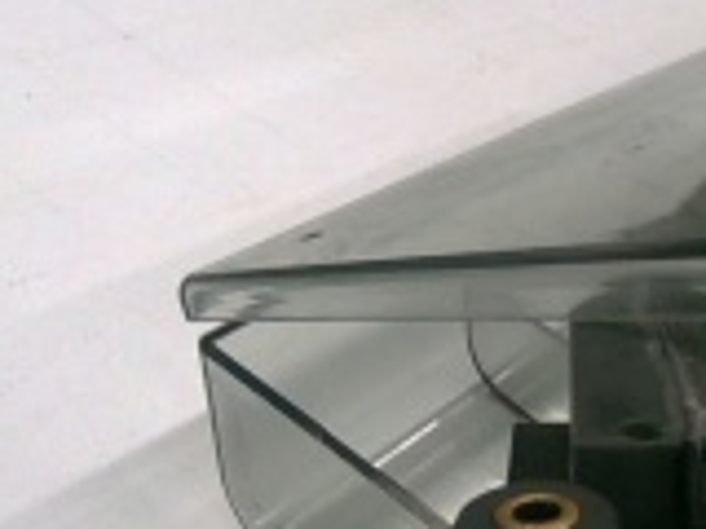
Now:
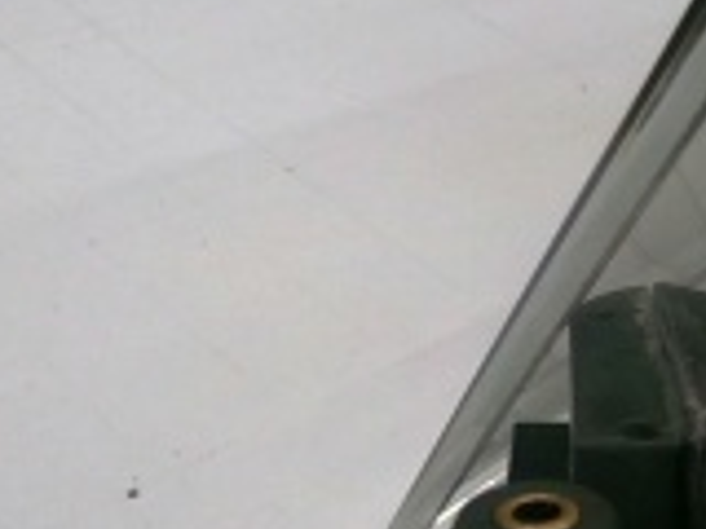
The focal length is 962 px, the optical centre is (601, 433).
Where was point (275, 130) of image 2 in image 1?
[114, 0]
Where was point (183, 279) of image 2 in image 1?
[3, 128]
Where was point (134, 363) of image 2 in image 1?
out of view
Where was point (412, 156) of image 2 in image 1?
[259, 30]
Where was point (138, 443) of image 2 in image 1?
out of view
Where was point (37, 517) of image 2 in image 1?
out of view
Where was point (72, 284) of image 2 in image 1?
out of view
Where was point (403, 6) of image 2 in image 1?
out of view
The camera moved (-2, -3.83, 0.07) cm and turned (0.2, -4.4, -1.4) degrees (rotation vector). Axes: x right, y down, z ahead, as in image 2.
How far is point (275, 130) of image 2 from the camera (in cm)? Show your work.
Same point in image 1: (114, 0)
Lens distortion: small
With the camera's turn undone = (114, 0) rotated by (-0.2, 4.4, 1.4) degrees = (214, 8)
Shift in y = 8 - 130 = -122 px
Pixels from centre = 8 - 433 = -425 px
Depth = (focal length × move down - pixels from centre × move ahead) / shift = (962 × (-3.83) - (-425) × 0.07) / (-122) = (-3684.46 - (-29.75)) / (-122) = -3654.71 / (-122) = 30.0 cm
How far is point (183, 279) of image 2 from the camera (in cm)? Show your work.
Same point in image 1: (3, 128)
Lens distortion: small
With the camera's turn undone = (3, 128) rotated by (-0.2, 4.4, 1.4) degrees = (109, 132)
Shift in y = 132 - 279 = -147 px
Pixels from centre = 132 - 433 = -301 px
Depth = (focal length × move down - pixels from centre × move ahead) / shift = (962 × (-3.83) - (-301) × 0.07) / (-147) = (-3684.46 - (-21.07)) / (-147) = -3663.39 / (-147) = 24.9 cm
